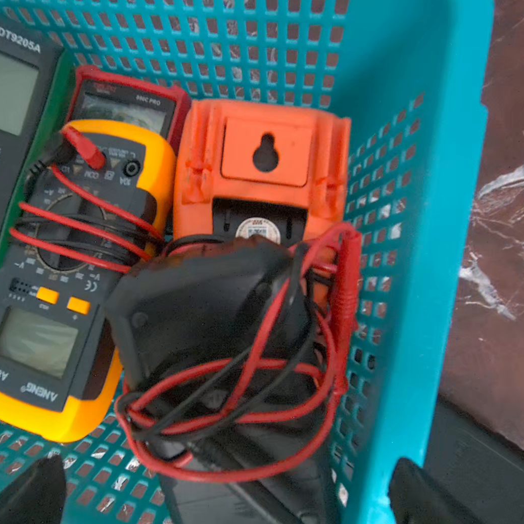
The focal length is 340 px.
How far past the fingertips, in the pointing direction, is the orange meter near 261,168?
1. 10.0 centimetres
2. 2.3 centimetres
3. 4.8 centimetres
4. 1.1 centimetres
1. 10.0 centimetres
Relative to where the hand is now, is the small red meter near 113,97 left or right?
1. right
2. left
2. left
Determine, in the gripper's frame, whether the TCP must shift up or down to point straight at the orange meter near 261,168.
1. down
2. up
2. up
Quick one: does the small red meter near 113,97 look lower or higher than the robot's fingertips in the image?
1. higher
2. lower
1. higher
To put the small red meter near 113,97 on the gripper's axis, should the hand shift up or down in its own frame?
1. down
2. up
2. up
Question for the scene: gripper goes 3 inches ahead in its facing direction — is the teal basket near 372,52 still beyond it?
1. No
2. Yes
2. Yes
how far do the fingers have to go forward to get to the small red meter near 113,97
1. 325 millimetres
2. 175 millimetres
2. 175 millimetres
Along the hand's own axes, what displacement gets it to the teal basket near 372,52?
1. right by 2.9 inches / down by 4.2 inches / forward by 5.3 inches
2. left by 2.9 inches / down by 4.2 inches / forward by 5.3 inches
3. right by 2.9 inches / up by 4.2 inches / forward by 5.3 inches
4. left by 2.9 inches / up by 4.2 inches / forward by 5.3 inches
3. right by 2.9 inches / up by 4.2 inches / forward by 5.3 inches
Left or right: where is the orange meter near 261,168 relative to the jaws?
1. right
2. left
1. right
